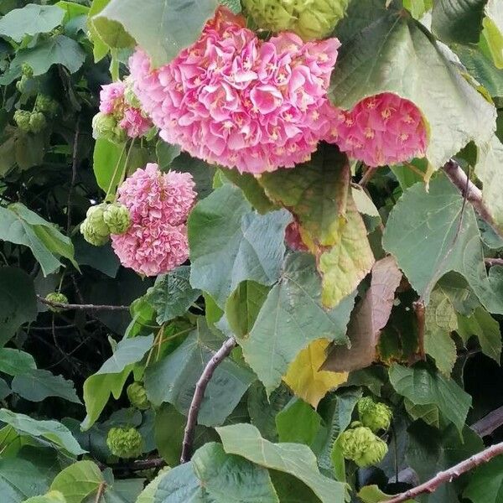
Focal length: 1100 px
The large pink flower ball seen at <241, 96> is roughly 116 millimeters across.
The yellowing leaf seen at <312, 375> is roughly 57 millimeters across.
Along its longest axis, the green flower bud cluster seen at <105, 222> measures 54 millimeters.
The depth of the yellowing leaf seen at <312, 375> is 976 millimeters.
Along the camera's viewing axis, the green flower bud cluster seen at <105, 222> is 1139 millimeters out.
